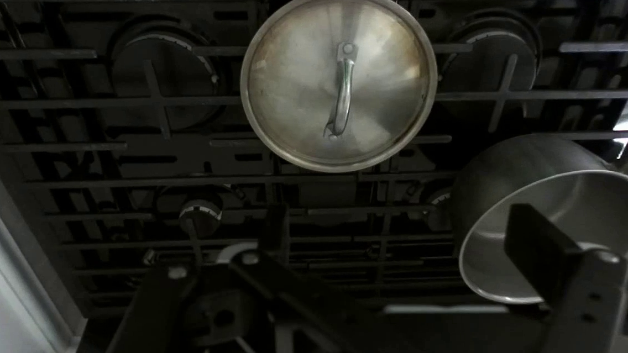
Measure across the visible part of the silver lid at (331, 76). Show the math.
True size ≈ 17.9 cm
Edges: (253, 37), (423, 122)
Size in the image = sqrt((423 - 253)^2 + (122 - 37)^2) = 190 px
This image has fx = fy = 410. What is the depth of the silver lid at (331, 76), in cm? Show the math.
Distance = focal length * true size / size in the image = 410 * 17.9 / 190 = 38.6 cm
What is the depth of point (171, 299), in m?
0.097
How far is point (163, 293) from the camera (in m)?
0.099
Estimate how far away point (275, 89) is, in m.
0.399
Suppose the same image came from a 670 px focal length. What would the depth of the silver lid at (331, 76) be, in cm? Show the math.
Distance = focal length * true size / size in the image = 670 * 17.9 / 190 = 63.1 cm
